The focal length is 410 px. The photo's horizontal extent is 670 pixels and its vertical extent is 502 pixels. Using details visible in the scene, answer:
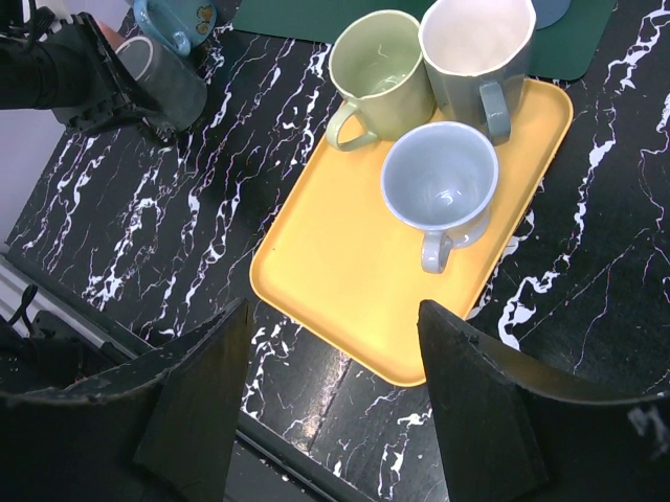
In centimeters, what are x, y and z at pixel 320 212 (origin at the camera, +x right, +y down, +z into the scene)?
(-1.9, -4.5, 43.4)

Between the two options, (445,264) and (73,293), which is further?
(73,293)

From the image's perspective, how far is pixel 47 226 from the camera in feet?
1.966

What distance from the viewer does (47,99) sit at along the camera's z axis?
35.9 cm

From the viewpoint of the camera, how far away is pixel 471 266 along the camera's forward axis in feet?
1.198

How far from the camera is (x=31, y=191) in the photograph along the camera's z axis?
25.09 inches

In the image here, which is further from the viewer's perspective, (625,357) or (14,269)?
(14,269)

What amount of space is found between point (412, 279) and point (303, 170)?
178 millimetres

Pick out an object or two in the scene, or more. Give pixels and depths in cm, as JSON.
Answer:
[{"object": "yellow tray", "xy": [344, 271], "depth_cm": 40.9}]

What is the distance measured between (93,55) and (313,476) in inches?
17.66

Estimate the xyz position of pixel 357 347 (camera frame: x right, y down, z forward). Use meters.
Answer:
(0.017, 0.087, 0.385)

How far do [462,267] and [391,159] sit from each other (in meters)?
0.122

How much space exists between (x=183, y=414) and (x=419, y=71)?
33.4cm

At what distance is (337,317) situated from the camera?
40.0 centimetres

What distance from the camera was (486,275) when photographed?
0.349 m

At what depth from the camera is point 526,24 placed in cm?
28.4

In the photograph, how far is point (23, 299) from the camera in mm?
561

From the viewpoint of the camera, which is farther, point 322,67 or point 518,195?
point 322,67
